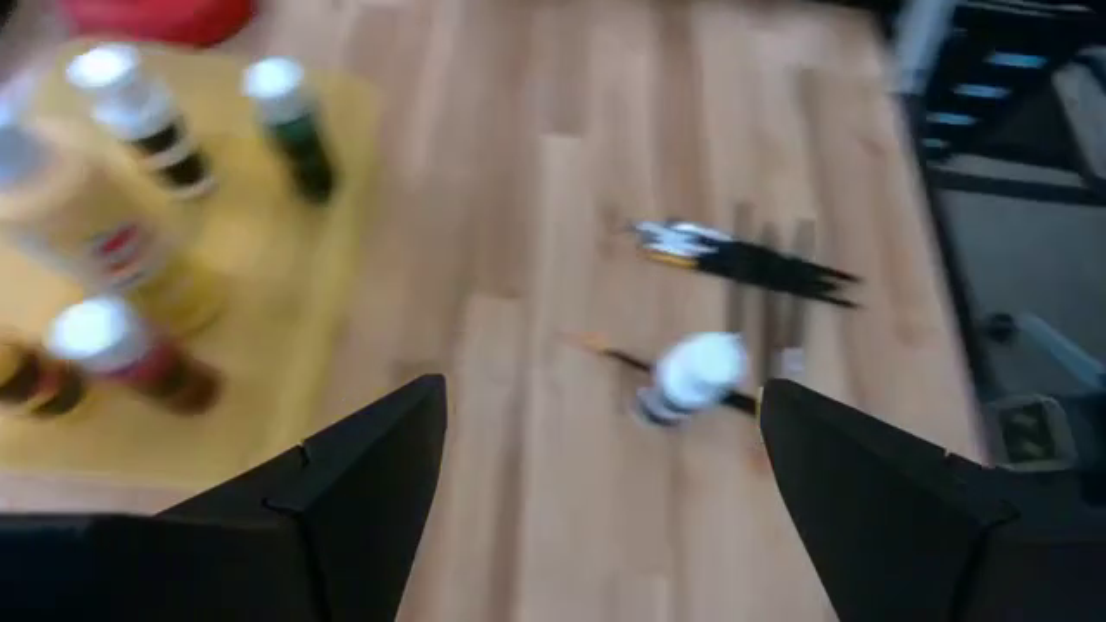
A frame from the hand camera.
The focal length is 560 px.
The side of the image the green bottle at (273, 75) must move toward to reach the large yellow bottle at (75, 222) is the left.
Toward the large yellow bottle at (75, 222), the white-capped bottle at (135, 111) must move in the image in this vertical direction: down.
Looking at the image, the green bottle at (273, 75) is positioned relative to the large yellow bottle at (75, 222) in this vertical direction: up.
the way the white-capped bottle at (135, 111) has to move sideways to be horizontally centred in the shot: right.
